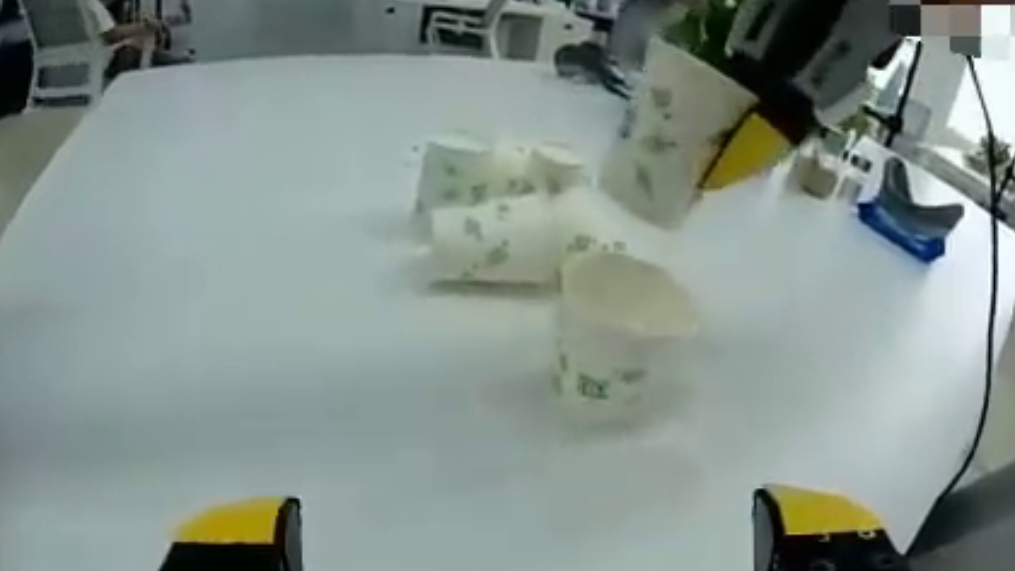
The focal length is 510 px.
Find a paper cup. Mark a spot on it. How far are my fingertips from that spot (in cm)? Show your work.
Where the fingertips would meet: at (513, 464), depth ≈ 12.4 cm
Paper cup: at (624, 313), depth ≈ 25.7 cm
Forward = object depth - fingertip depth = 25.7 - 12.4 = 13.3 cm
Right of the fingertips ≈ 5.4 cm
Down from the fingertips ≈ -2.6 cm
Distance = sqrt(forward^2 + right^2 + down^2) = sqrt(13.3^2 + 5.4^2 + (-2.6)^2) = 14.6 cm
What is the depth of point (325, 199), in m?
0.460
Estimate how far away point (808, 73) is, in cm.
20.1
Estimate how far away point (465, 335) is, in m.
0.339
